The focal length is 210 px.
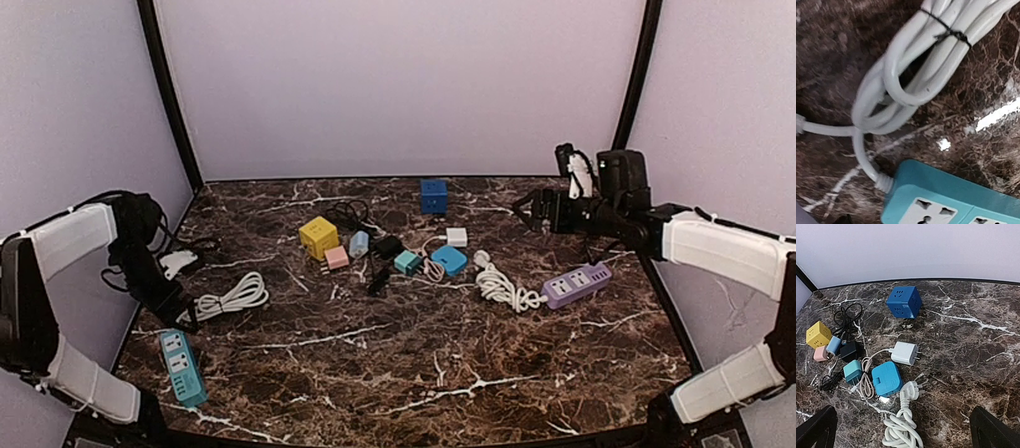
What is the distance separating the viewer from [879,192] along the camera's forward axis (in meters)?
0.166

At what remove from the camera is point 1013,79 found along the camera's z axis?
0.421 feet

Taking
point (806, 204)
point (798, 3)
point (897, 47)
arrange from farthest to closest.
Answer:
point (806, 204)
point (798, 3)
point (897, 47)

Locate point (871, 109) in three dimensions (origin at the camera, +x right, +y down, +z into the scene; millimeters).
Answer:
(-19, -1, 104)

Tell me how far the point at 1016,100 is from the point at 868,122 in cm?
10.2

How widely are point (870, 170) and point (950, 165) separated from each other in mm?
61

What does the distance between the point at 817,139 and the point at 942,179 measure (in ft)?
0.335

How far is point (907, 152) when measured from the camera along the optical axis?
0.151 metres

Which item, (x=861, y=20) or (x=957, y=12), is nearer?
(x=957, y=12)

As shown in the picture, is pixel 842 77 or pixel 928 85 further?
pixel 842 77

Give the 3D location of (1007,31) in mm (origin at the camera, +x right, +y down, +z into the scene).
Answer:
(65, -54, 118)

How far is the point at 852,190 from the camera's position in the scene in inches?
6.57

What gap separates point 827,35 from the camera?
0.126 m

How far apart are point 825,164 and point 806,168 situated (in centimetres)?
2.2

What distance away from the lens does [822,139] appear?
152mm

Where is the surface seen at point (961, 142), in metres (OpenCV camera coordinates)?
(0.039, 0.022, 0.146)

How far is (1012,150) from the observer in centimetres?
14.6

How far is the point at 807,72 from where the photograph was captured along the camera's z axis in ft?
0.442

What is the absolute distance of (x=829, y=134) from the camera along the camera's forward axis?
0.475 ft

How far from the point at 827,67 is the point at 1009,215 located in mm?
175

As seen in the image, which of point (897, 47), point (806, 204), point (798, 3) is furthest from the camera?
point (806, 204)

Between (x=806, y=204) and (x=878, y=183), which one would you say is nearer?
(x=878, y=183)

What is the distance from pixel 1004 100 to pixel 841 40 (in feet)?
0.389
